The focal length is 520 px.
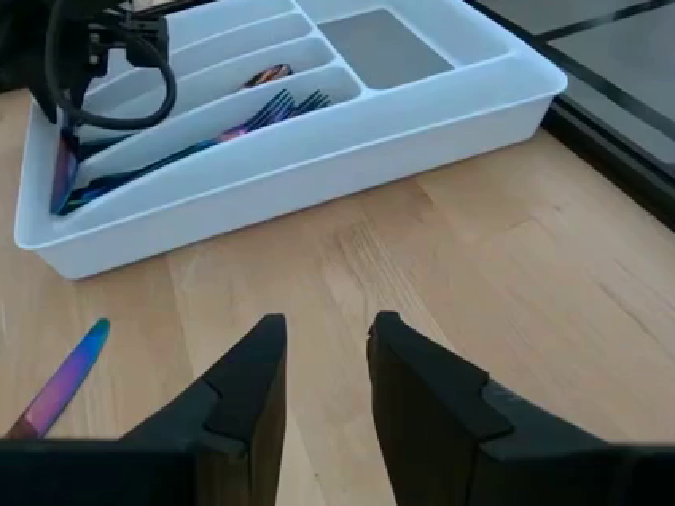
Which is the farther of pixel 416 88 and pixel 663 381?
pixel 416 88

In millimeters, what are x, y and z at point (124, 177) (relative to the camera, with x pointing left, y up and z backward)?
(172, 61, -397)

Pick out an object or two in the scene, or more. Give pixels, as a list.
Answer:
- fork (284, 110)

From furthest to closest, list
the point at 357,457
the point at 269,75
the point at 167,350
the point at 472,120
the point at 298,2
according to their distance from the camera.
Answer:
the point at 298,2, the point at 269,75, the point at 472,120, the point at 167,350, the point at 357,457

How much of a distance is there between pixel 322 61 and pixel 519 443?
16.97 inches

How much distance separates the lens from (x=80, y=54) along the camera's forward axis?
0.34 metres

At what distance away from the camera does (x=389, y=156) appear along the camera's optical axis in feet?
1.18

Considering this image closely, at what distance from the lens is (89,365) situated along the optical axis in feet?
0.98

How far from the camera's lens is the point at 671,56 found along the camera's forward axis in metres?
2.01

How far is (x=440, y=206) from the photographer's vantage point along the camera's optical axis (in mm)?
368

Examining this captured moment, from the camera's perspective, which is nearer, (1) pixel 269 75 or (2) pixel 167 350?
(2) pixel 167 350

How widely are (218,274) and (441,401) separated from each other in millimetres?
286

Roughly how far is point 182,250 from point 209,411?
31.0 cm

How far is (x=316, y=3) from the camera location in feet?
1.78

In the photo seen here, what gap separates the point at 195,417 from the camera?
0.06 metres

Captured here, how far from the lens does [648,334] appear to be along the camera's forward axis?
0.29m

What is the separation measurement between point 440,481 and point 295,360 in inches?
8.97

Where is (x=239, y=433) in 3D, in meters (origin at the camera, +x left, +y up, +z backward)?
(0.011, -0.021, -0.058)
